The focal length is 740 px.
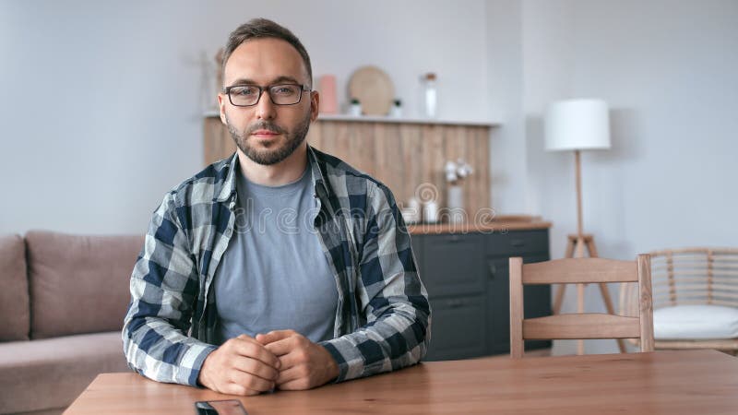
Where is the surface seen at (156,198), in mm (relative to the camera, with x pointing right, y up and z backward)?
(-1191, 49, -4148)

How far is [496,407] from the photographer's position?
3.65 feet

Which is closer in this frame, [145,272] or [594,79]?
[145,272]

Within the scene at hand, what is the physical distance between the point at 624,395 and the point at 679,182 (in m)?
3.44

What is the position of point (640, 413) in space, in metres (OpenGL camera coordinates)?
(0.40, -0.30, -1.08)

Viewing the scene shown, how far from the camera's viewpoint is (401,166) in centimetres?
486

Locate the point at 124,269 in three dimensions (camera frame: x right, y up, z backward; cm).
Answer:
(-118, -30, -357)

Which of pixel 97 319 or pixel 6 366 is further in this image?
pixel 97 319

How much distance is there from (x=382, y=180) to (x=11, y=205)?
85.4 inches

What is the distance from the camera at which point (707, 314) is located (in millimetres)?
3369

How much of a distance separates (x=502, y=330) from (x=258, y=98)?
3.41m

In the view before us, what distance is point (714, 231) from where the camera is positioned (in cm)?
411

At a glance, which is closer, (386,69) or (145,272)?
(145,272)

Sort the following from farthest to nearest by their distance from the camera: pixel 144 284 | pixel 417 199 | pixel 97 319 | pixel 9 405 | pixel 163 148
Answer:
pixel 417 199 → pixel 163 148 → pixel 97 319 → pixel 9 405 → pixel 144 284

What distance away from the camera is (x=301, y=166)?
1632 millimetres

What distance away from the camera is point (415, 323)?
4.75 ft

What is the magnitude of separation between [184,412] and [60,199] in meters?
3.15

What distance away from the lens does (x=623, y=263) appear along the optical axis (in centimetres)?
179

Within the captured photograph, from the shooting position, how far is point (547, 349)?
4.87 meters

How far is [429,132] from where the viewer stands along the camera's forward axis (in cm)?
497

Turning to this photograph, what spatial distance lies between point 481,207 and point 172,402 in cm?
412

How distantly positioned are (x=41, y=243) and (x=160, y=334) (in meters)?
2.43

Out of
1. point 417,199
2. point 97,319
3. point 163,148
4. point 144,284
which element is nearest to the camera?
point 144,284
